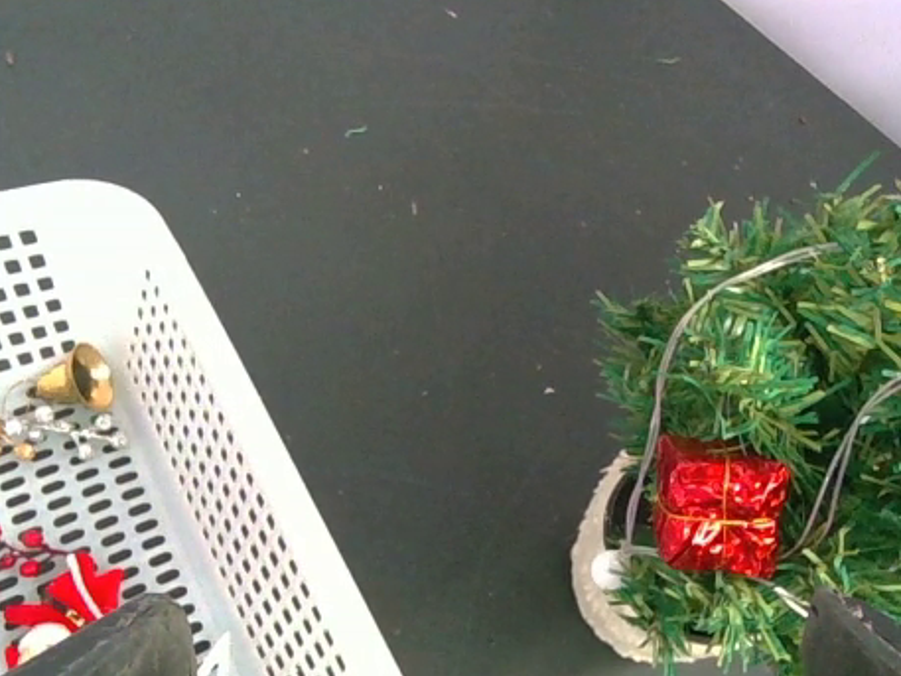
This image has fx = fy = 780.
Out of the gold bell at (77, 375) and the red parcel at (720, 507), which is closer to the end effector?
The red parcel

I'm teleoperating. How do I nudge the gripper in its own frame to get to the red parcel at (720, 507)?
6.3 cm right, 6.3 cm down and 11.6 cm forward

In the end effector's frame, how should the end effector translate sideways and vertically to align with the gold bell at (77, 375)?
21.8 cm left and 10.0 cm down

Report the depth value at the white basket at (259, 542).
Approx. 32.4 cm

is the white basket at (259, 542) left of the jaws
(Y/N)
Y

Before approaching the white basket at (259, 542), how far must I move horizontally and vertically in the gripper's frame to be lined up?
10.3 cm left and 13.4 cm down

